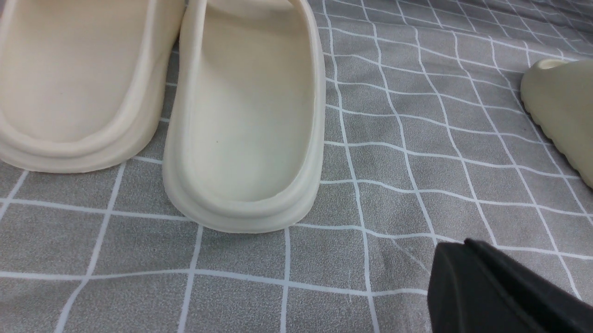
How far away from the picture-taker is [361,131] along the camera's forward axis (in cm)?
31.6

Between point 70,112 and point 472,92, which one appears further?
point 472,92

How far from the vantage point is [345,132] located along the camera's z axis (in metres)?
0.315

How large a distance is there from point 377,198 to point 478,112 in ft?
0.553

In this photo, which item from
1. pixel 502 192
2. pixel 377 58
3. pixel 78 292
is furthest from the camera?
pixel 377 58

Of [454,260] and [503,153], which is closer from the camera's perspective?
[454,260]

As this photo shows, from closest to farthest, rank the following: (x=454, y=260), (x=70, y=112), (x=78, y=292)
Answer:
1. (x=454, y=260)
2. (x=78, y=292)
3. (x=70, y=112)

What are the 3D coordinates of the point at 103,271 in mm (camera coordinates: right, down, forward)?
(-91, 47, 197)

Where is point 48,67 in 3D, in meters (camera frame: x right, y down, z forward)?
(-0.153, -0.064, 0.258)

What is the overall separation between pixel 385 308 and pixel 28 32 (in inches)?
10.53

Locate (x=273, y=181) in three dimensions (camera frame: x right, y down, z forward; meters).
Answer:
(-0.014, 0.006, 0.236)

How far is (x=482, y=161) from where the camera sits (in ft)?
1.084

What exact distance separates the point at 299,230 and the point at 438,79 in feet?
0.789

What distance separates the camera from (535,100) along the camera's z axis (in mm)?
392

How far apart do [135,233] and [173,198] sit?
2.6cm

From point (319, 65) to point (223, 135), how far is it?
0.081 m

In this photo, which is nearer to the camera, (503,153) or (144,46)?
(144,46)

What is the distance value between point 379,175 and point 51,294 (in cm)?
19.9

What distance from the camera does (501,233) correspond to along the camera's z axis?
0.280 metres

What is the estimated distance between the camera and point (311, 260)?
0.227m

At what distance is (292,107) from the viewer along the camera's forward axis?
0.938 feet

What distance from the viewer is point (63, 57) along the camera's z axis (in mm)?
269

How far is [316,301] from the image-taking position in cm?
21.1
